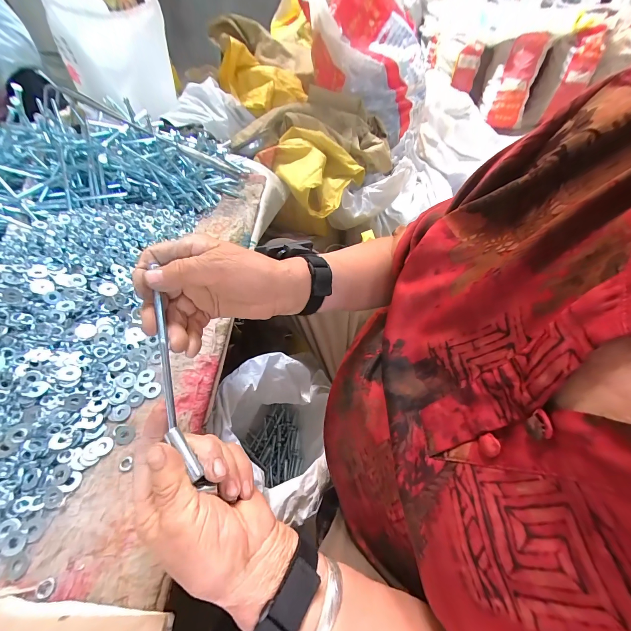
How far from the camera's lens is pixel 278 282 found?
0.27 metres

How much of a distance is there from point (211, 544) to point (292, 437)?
23.07 inches

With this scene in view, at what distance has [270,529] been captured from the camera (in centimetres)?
22.1

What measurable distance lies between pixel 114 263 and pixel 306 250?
0.907 feet

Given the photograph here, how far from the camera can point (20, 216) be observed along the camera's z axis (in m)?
0.43

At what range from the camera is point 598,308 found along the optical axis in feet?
0.47

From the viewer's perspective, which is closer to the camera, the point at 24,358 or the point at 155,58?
the point at 24,358

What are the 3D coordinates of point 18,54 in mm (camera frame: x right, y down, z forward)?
(-708, -622, 692)

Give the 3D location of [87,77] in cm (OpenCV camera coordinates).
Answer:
(-73.9, -77.1, 93.9)

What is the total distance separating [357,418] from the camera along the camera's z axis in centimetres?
30.5

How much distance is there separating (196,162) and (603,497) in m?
0.65

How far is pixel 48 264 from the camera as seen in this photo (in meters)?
0.37

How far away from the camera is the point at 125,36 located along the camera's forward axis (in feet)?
2.56

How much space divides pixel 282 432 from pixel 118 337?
52.4 cm

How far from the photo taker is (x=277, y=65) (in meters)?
0.87

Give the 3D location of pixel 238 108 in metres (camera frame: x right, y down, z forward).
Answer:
(-0.209, -0.560, 0.785)

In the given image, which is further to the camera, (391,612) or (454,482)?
(391,612)

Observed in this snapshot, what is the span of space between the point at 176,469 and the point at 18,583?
193 mm

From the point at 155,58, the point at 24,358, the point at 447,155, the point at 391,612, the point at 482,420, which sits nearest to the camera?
the point at 482,420

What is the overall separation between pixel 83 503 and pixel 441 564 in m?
0.32

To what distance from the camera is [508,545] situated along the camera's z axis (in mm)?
155

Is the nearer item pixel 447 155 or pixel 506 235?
pixel 506 235

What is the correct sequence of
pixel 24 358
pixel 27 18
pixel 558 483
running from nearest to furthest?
1. pixel 558 483
2. pixel 24 358
3. pixel 27 18
